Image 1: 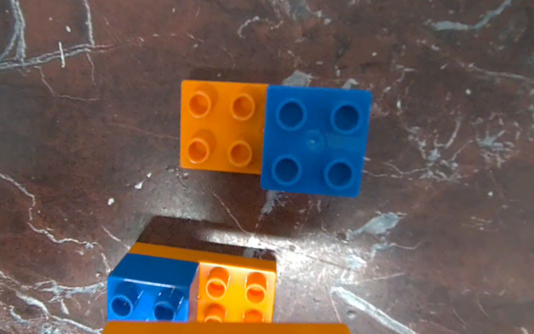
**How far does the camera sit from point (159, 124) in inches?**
5.6 in

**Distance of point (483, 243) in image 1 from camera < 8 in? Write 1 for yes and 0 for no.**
1

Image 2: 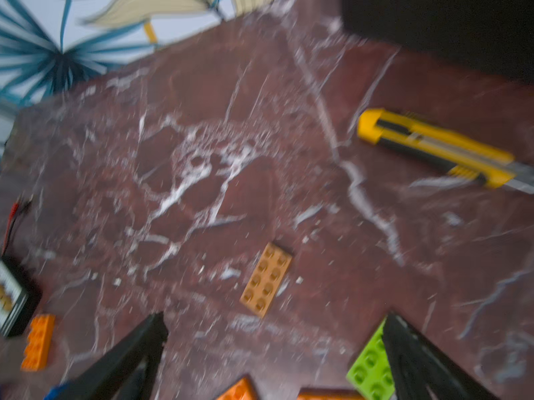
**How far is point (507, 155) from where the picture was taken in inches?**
7.3 in

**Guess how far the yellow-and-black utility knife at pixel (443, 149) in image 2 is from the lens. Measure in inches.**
8.0 in

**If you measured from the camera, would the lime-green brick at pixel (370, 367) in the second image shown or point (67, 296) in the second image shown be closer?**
The lime-green brick at pixel (370, 367) in the second image shown

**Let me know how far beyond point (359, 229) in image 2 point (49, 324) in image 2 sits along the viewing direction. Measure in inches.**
4.8 in

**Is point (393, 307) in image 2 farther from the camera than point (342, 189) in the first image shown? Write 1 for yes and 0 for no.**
1

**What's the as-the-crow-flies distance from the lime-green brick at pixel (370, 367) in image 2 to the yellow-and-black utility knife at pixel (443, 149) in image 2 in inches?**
7.5 in

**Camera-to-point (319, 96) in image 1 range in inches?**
4.4 in

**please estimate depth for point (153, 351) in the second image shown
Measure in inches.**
3.5 in

